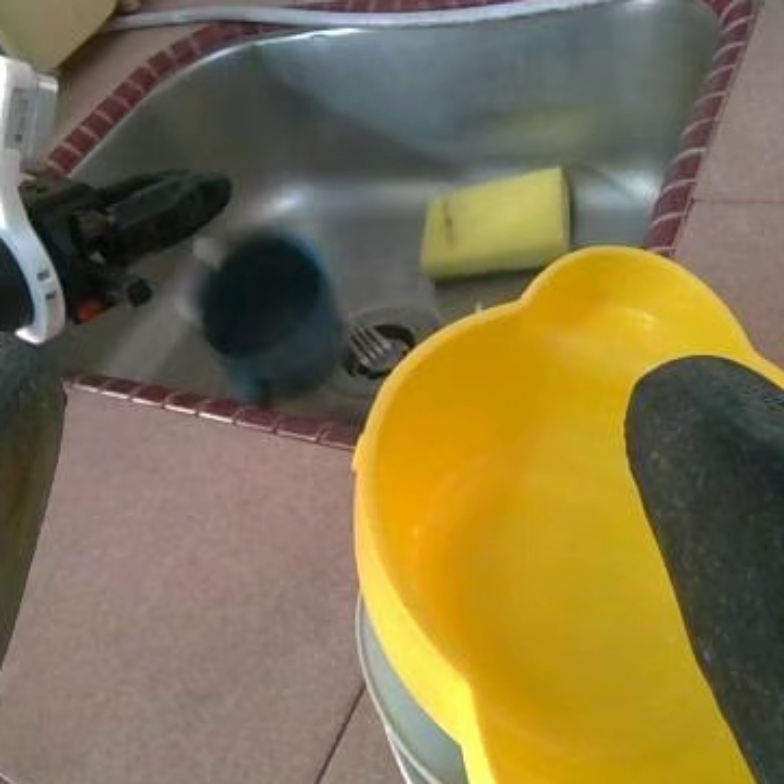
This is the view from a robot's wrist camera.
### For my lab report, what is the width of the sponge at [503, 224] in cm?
9.4

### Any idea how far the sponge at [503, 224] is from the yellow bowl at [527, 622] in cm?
41.9

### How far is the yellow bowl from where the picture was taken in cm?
18.3

